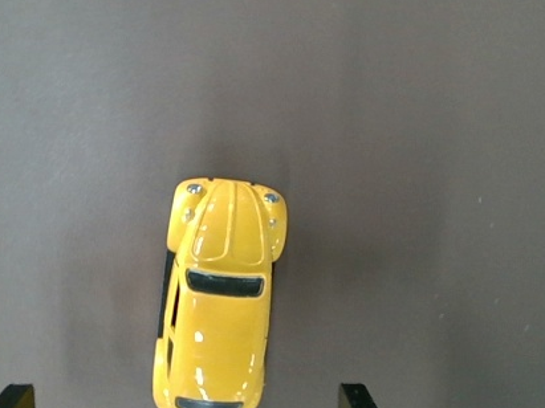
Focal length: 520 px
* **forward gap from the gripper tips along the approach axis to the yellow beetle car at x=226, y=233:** 4cm
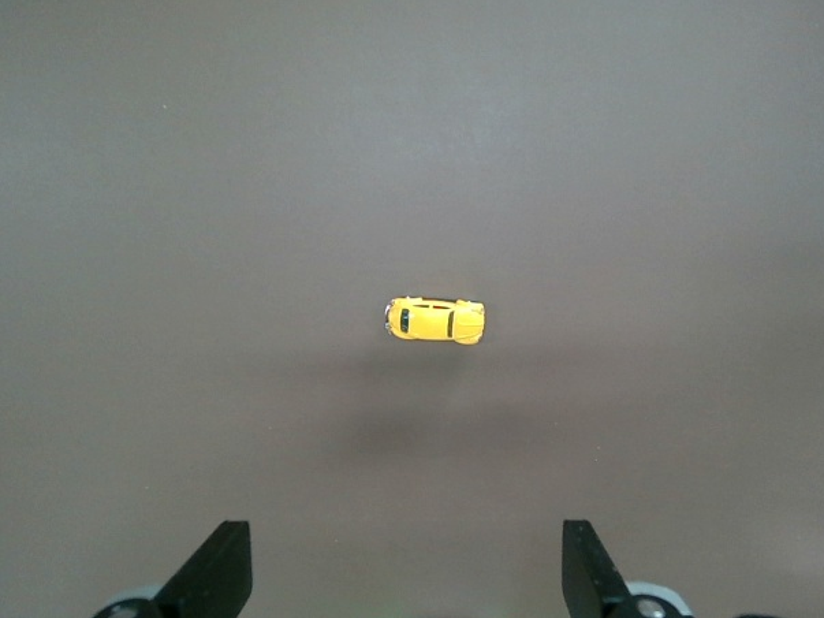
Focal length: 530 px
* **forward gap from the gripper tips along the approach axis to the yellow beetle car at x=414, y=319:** 41cm
